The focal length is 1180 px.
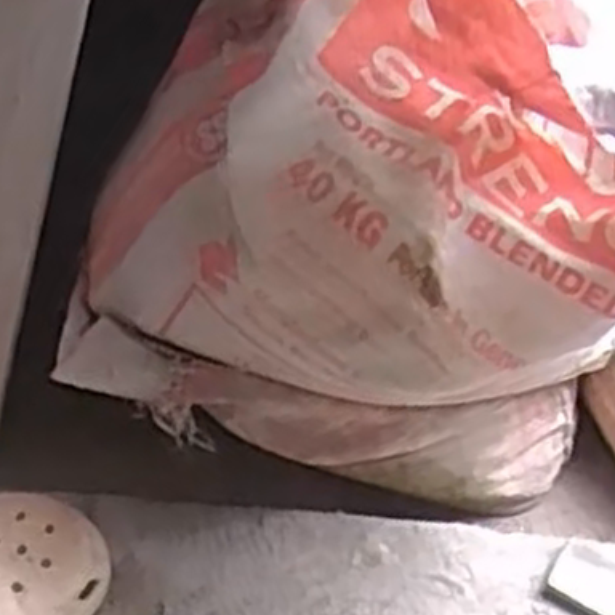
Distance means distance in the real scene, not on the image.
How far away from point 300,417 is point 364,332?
11.3cm

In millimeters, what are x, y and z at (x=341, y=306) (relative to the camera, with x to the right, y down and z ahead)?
(19, -1, 646)

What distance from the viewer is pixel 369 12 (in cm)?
55.9

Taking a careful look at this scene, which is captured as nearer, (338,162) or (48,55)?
(338,162)

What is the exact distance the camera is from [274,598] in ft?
2.504

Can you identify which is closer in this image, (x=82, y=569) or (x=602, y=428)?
(x=82, y=569)

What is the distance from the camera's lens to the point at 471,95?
0.583 meters

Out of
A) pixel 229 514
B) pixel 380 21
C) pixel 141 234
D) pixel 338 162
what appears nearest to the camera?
pixel 380 21

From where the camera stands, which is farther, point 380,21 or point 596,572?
point 596,572

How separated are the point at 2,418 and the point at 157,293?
20.1 cm

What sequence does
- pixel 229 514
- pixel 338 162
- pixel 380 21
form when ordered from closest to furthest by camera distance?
pixel 380 21, pixel 338 162, pixel 229 514

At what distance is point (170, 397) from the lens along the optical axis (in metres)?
0.728

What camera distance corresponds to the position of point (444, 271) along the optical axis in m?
0.623

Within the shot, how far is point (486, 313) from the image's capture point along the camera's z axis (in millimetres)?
616

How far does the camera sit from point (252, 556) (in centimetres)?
78.1

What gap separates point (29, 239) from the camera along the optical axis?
0.774 m

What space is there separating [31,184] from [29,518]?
20.9 centimetres

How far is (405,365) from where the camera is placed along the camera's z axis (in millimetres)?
647

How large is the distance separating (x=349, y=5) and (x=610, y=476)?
451 millimetres

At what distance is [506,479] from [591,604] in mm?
99

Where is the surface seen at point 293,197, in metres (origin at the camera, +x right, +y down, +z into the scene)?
(-0.007, -0.060, 0.645)

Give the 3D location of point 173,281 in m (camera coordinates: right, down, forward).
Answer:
(-0.079, -0.016, 0.701)

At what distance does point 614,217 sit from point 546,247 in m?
0.036
